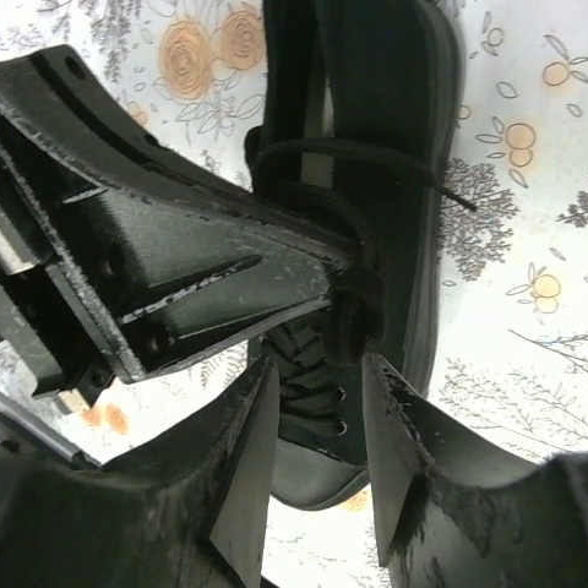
Does the ray from the fingers go within 1 inch of the shoe?
no
What's the remaining forward stroke to the shoe (inches)?
3.7 inches
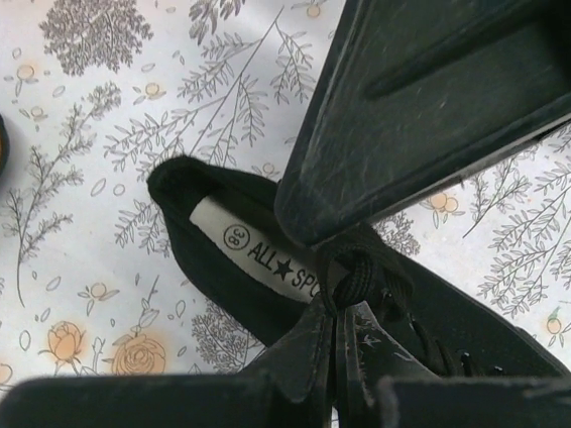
Does the ray from the fingers go within 1 inch of the shoe at (243, 288)?
no
What's the remaining forward stroke to the shoe at (243, 288) (inches)?
0.7 inches
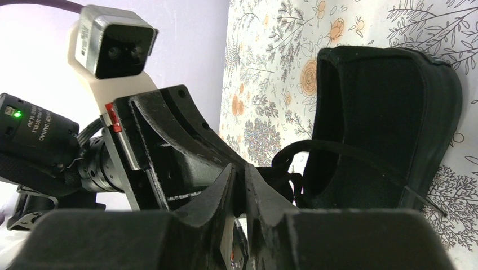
Does the ray from the fingers go within 2 inches of the shoe?
no
What's the remaining forward stroke to the shoe (inches)?
0.8 inches
